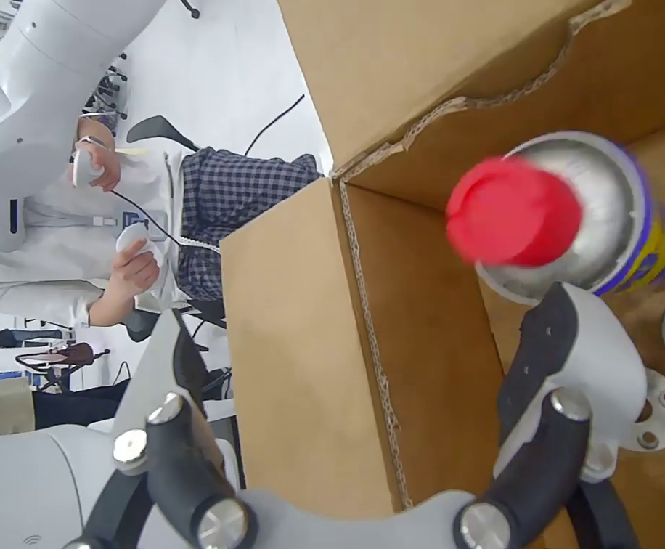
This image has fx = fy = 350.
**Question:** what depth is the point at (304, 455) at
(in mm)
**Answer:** Around 215 millimetres.

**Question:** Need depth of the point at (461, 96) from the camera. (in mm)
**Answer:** Around 163 millimetres.

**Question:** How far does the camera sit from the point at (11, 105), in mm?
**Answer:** Around 324 millimetres.

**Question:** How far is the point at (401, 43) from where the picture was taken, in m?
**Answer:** Around 0.173 metres.

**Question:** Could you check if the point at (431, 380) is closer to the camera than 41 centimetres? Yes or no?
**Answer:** Yes.

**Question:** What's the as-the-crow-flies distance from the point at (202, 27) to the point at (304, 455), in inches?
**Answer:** Around 107.5 inches.

